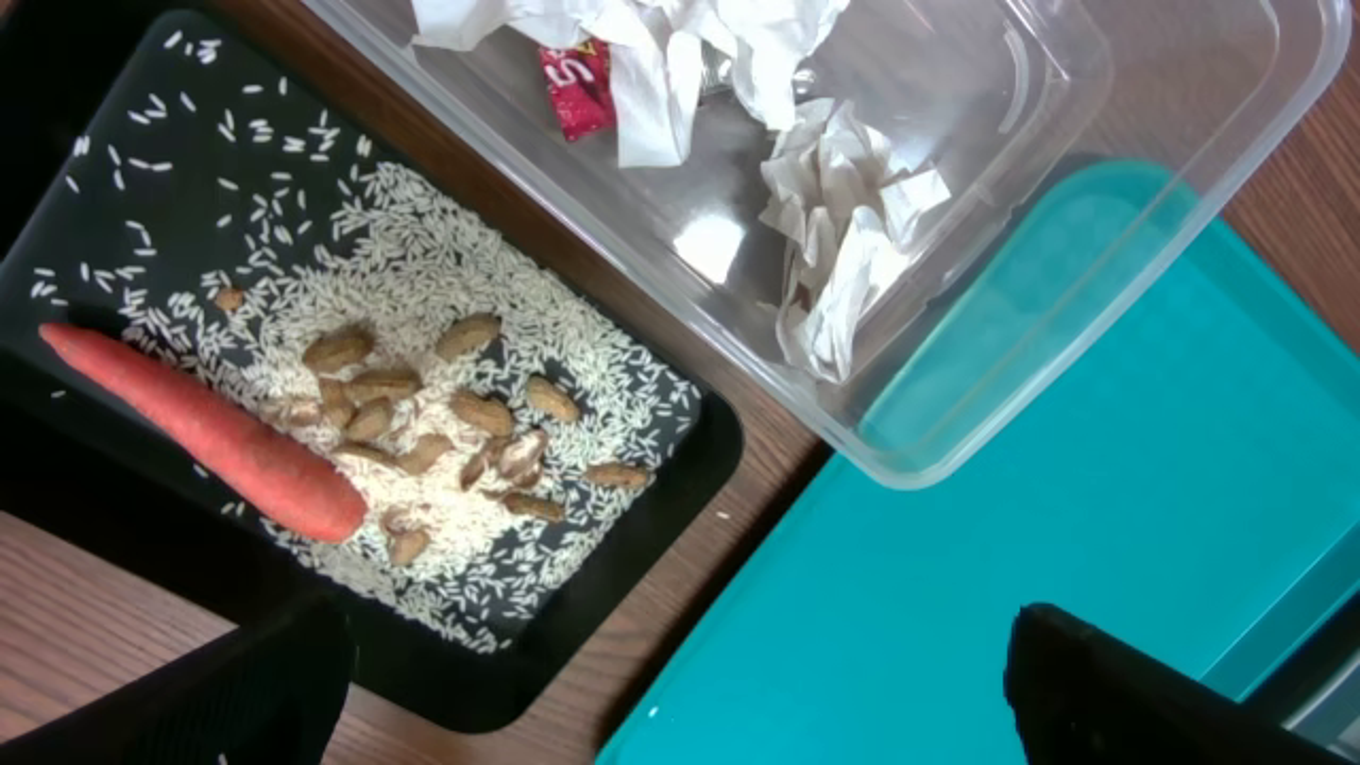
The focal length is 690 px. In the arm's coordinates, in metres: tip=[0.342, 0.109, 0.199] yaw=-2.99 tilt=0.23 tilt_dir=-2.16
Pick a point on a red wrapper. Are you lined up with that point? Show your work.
Red wrapper: at (574, 90)
Where the gripper would land: (605, 326)
Error right in the image ≈ -0.010 m
Error up in the image ≈ 0.087 m
Image right, in the arm's axes = (cos(yaw), sin(yaw)) = (cos(-2.99), sin(-2.99)) = (-0.989, -0.151)
Image up, in the arm's axes = (-sin(yaw), cos(yaw)) = (0.151, -0.989)
Move = error right × image right + error up × image up = -0.010 × (-0.989, -0.151) + 0.087 × (0.151, -0.989) = (0.023, -0.085) m
Target = tip + move = (0.342, 0.109) + (0.023, -0.085) = (0.365, 0.024) m
Length of the move = √(0.023² + (-0.085)²) = 0.088 m
Lined up (within 0.02 m)? 0.088 ≥ 0.02, so no
